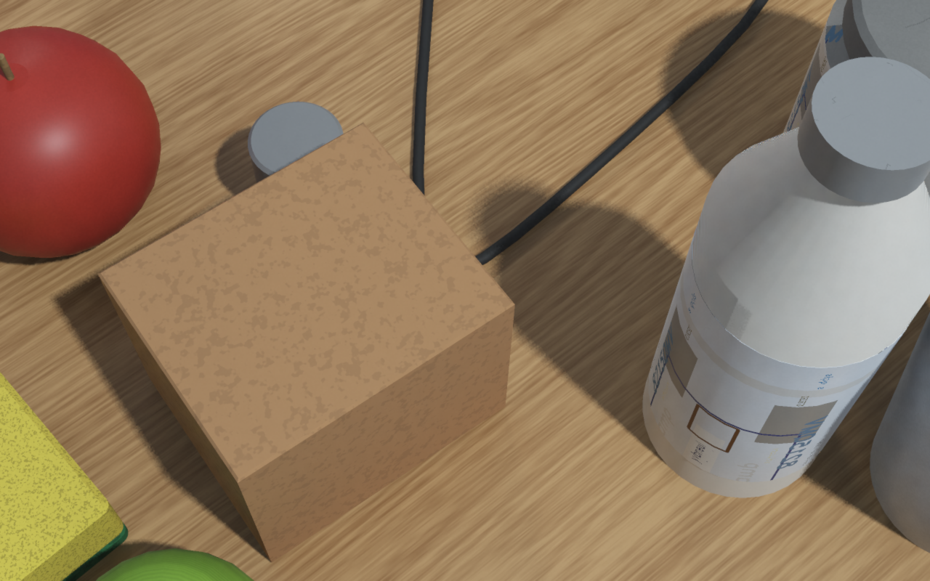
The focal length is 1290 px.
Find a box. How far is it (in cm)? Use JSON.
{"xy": [317, 335], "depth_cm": 35.4}
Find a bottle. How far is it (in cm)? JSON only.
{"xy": [796, 284], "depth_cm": 30.3}
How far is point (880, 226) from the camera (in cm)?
29.1
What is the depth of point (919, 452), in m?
0.361
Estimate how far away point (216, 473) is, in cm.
39.6
